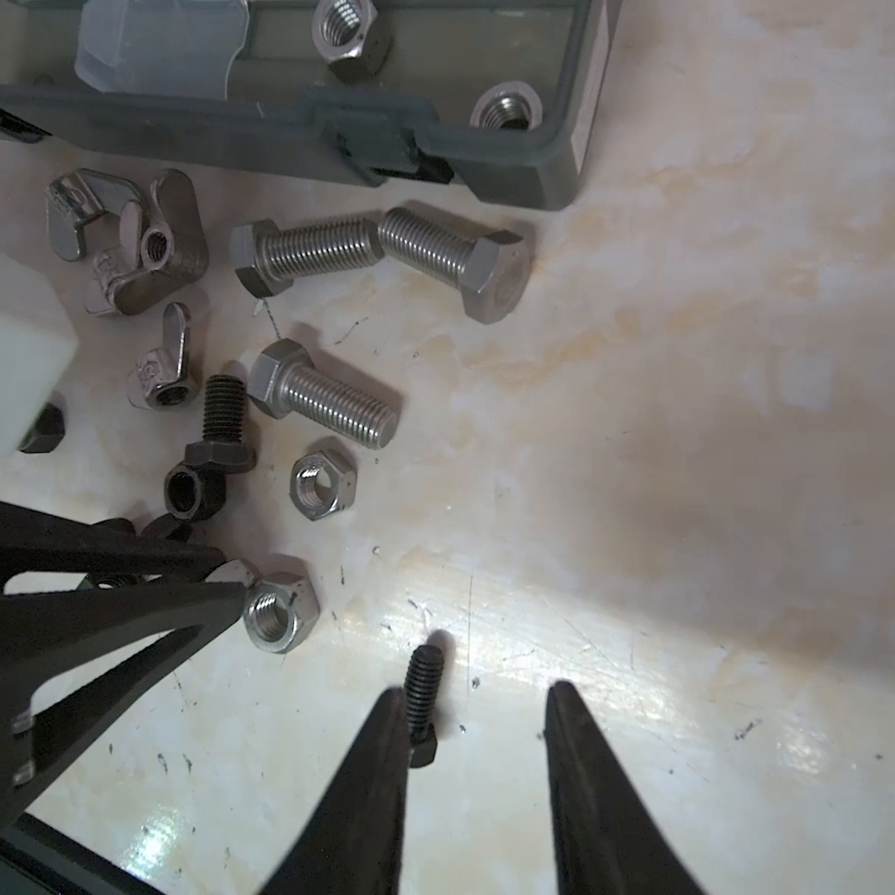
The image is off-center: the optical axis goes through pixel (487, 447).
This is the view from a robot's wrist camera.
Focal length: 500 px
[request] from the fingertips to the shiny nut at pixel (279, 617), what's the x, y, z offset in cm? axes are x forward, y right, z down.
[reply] [9.6, -7.7, 1.4]
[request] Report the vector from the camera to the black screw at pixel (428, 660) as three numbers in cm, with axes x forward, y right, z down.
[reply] [16.9, -1.8, 7.0]
